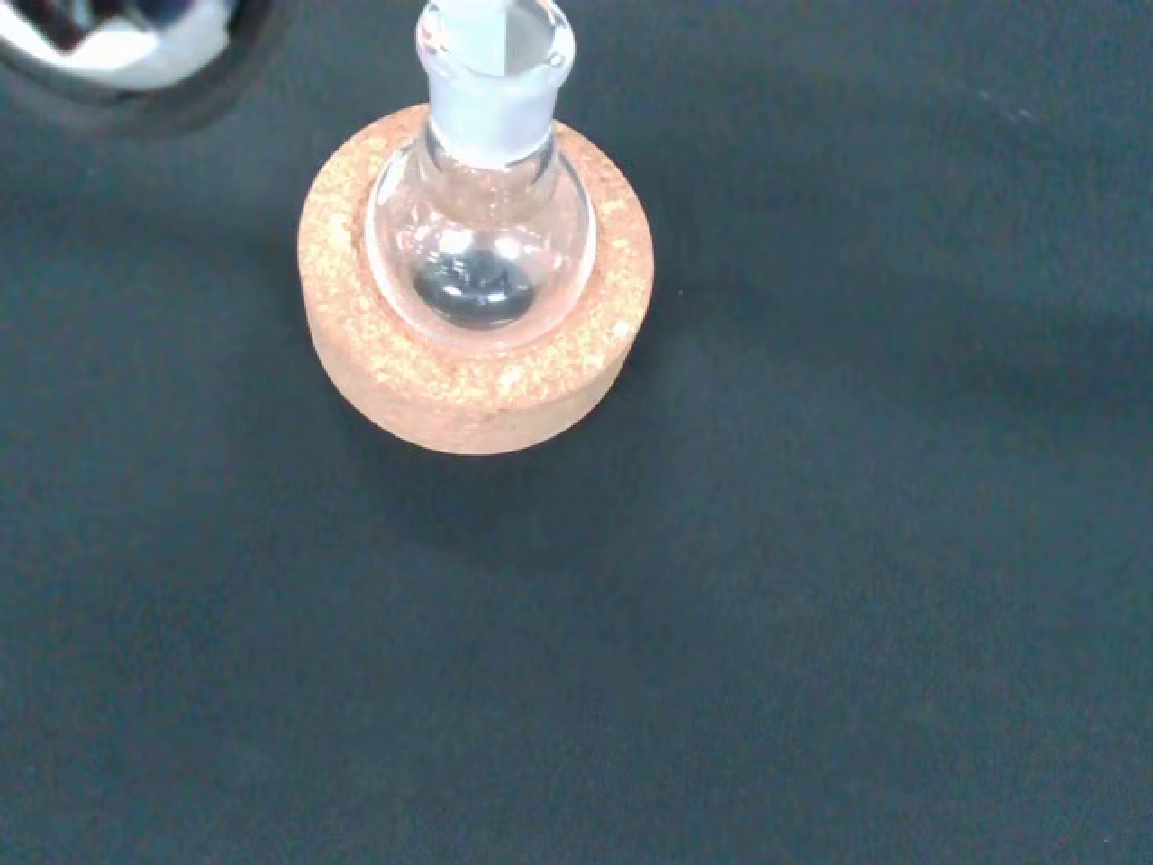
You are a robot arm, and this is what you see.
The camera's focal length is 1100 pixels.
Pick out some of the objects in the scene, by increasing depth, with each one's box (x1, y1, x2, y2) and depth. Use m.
- clear glass flask: [366, 0, 596, 351], 0.223 m
- round cork ring: [299, 105, 654, 456], 0.229 m

